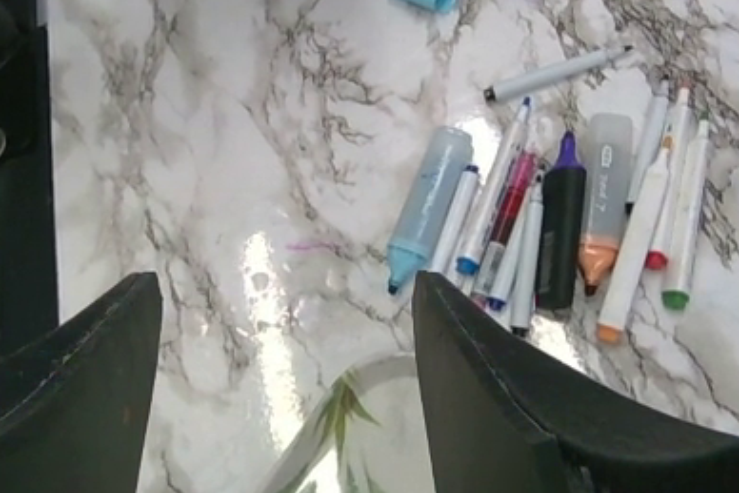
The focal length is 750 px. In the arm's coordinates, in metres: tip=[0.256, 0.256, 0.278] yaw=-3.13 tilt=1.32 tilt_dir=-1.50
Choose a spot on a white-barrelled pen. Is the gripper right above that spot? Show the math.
White-barrelled pen: pixel (473, 240)
Spot straight below the gripper: (428, 445)
Error right in the picture ≈ 0.033 m
Error up in the picture ≈ 0.104 m
Picture right, in the arm's axes = (cos(yaw), sin(yaw)) = (cos(-3.13), sin(-3.13)) = (-1.000, -0.012)
Picture up, in the arm's axes = (-sin(yaw), cos(yaw)) = (0.012, -1.000)
Move = error right × picture right + error up × picture up = 0.033 × (-1.000, -0.012) + 0.104 × (0.012, -1.000) = (-0.032, -0.104) m
Goal = tip + move = (0.256, 0.256) + (-0.032, -0.104) = (0.224, 0.152) m
Distance to move = √((-0.032)² + (-0.104)²) = 0.109 m
Lined up (within 0.02 m)? 0.109 ≥ 0.02, so no
